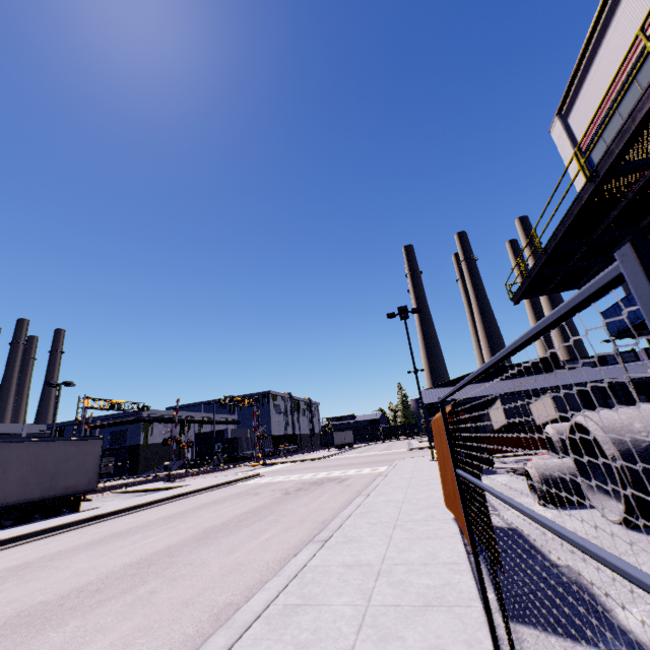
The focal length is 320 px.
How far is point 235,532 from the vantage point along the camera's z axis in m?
9.11

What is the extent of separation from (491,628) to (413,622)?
1010 mm

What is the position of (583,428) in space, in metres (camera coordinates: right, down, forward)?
(5.56, 2.22, 6.99)

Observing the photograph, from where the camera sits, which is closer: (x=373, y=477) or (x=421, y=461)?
(x=373, y=477)

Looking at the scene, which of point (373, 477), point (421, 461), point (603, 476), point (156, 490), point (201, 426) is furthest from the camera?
point (201, 426)

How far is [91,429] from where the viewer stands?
57.7m

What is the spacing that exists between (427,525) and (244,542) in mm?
4466

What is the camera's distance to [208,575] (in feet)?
20.1

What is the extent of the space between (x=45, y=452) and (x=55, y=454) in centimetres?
49

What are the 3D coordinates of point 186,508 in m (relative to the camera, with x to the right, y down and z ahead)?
(-6.20, 8.20, 14.54)

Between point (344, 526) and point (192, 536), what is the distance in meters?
4.82

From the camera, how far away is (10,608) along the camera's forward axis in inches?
221

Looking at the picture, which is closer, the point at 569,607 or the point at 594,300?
the point at 594,300

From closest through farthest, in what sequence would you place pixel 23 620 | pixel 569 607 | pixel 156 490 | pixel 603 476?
pixel 569 607 → pixel 23 620 → pixel 603 476 → pixel 156 490

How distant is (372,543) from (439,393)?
156 ft

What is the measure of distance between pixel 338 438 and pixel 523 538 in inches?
2459

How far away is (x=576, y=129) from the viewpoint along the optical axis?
14266mm

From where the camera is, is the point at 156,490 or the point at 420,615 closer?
the point at 420,615

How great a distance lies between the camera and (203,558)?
23.6 feet

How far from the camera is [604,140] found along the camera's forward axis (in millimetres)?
12867

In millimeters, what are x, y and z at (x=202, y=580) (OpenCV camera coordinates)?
(-2221, 4636, 5898)

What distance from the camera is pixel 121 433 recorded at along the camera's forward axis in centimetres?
5759

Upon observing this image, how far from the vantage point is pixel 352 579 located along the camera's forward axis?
4.55m
